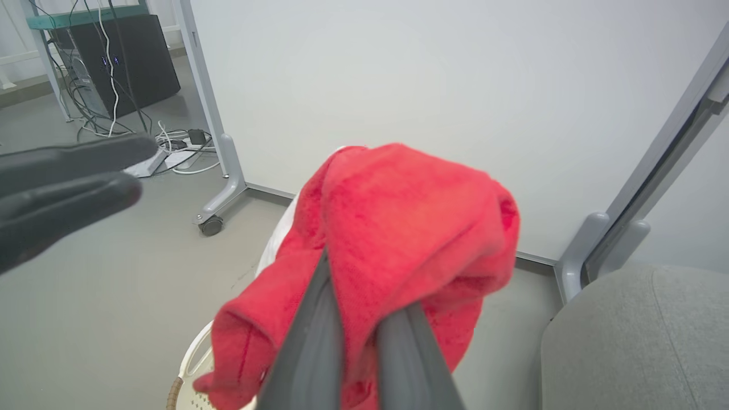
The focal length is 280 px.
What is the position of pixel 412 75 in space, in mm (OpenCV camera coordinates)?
(97, -249, 539)

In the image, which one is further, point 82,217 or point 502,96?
point 502,96

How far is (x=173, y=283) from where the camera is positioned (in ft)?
2.250

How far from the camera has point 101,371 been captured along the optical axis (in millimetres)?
520

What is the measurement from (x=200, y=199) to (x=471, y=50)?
93.3 centimetres

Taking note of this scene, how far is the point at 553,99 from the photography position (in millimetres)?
478

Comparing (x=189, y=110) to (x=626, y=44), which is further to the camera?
(x=189, y=110)

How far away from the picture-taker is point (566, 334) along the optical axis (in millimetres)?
400

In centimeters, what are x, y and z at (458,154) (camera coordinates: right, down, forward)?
(21.0, -10.4, 60.1)

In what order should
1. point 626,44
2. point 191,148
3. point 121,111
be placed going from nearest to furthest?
1. point 626,44
2. point 191,148
3. point 121,111

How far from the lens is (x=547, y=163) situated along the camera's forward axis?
1.792 feet

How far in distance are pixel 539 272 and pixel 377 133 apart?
1.901 feet

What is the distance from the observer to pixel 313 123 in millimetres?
684

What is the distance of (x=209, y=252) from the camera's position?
2.530ft

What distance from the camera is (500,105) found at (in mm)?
515

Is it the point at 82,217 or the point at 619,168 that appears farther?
the point at 619,168

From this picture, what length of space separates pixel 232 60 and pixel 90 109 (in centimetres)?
135.9

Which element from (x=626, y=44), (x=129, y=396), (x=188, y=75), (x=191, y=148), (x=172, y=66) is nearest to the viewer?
(x=626, y=44)

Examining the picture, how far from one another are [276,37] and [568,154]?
64.0 centimetres

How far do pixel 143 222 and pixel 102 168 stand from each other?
3.181 ft

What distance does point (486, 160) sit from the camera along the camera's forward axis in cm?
58.7

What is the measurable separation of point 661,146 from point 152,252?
1.179m

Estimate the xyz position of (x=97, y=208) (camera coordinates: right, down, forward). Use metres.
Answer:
(-0.107, 0.002, 0.108)
